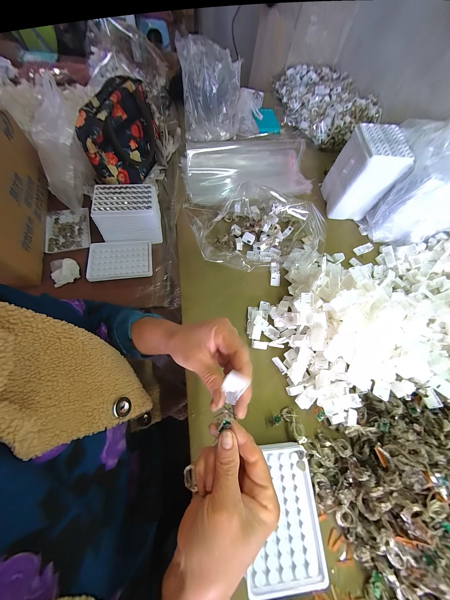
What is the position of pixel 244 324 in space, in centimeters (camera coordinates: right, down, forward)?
(3.9, 4.8, 38.6)

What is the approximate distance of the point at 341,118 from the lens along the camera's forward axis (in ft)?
1.942

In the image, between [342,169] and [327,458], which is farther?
[342,169]

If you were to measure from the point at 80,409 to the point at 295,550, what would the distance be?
304mm

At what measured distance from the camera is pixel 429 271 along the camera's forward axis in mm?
434

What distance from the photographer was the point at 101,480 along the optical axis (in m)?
0.236

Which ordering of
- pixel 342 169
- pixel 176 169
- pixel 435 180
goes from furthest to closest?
pixel 176 169 > pixel 342 169 > pixel 435 180

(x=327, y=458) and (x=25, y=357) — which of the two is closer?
(x=25, y=357)

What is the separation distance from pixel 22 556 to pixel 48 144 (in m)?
0.595

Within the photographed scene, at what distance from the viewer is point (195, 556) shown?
5.82 inches

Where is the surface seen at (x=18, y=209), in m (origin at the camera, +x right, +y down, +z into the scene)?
(-0.398, -0.175, 0.378)

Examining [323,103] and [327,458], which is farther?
[323,103]

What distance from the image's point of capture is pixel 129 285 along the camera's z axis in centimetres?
43.6

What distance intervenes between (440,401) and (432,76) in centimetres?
79.0

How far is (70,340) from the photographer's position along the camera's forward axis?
221 mm

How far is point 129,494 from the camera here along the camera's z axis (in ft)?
0.977

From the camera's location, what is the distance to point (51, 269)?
417 mm

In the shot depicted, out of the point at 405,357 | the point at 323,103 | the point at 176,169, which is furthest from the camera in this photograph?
the point at 323,103

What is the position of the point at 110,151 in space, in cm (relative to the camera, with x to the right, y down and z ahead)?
(-25.6, -33.4, 44.1)

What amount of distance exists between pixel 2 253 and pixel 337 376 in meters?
0.598

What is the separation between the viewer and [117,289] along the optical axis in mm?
428

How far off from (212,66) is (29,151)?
51.6 centimetres

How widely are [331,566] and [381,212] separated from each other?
2.006 ft
